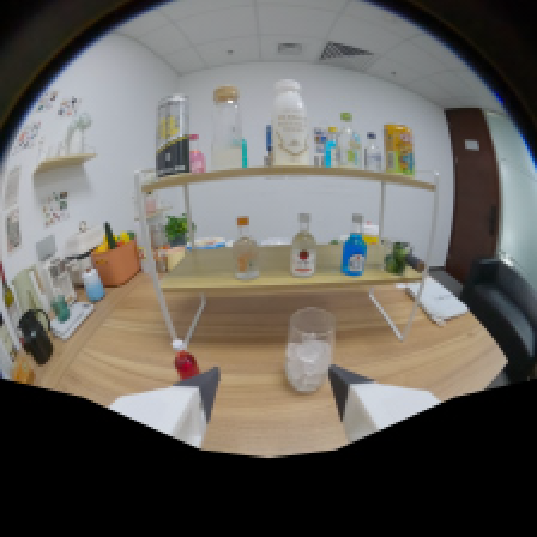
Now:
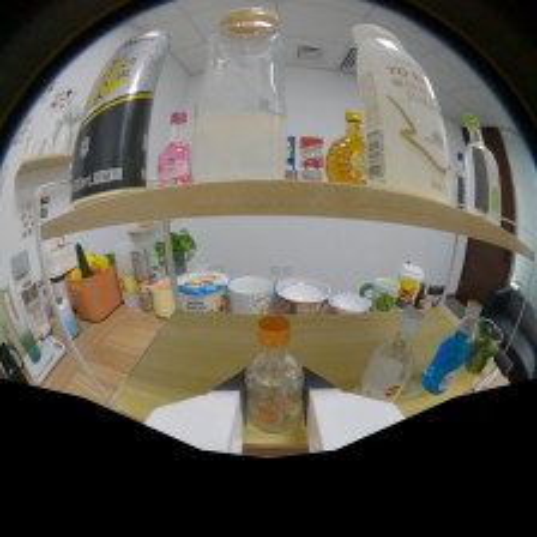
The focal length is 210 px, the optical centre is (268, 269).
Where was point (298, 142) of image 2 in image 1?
hidden
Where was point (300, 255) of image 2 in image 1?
[290, 231]
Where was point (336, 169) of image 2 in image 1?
hidden
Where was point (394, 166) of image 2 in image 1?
[276, 157]
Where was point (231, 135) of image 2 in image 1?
[223, 156]
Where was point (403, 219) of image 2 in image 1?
[271, 173]
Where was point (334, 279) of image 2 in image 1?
hidden
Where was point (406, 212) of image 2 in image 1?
[271, 171]
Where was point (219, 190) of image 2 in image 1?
[221, 172]
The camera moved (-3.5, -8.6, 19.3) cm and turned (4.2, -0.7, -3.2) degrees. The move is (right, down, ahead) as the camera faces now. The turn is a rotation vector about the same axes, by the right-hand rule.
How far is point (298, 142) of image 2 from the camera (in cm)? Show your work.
In image 1: hidden, so can't triangulate
Depth ≈ 160.5 cm
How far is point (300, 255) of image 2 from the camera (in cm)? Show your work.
In image 1: (290, 231)
Lens distortion: small
Corrected for the turn = (290, 231) rotated by (-4.2, 0.7, 3.2) degrees = (294, 248)
Parallax in y = 248 - 255 = -7 px, too small to triangulate
Depth ≈ 194.4 cm
